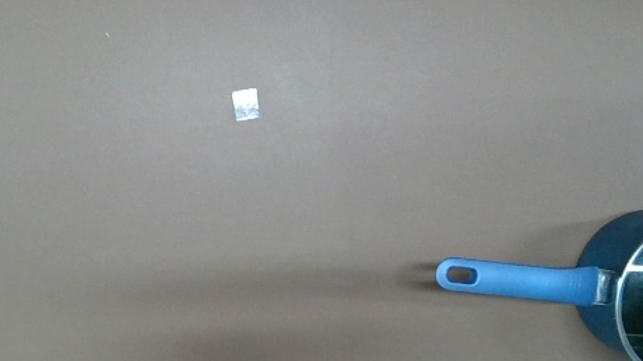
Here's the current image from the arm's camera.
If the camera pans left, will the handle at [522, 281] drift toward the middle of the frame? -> No.
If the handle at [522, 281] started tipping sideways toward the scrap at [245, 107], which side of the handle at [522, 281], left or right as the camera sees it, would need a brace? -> Left.
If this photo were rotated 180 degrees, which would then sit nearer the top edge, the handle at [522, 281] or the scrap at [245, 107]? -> The handle.
